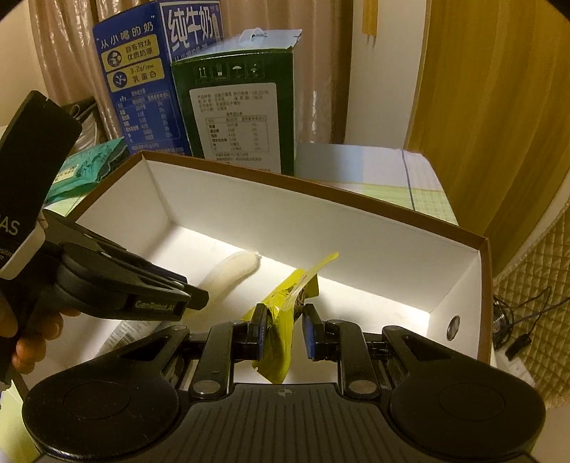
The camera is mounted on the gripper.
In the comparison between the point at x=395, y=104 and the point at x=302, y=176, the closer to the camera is the point at x=302, y=176.
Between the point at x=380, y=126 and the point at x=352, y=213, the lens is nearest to the point at x=352, y=213.
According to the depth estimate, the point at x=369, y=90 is 66.8 centimeters from the camera.
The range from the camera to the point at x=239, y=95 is 23.4 centimeters.
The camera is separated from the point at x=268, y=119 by 25.3 centimeters.
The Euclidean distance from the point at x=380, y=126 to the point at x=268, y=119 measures 45.9 centimeters.
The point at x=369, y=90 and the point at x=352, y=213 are 68.1 centimeters apart.
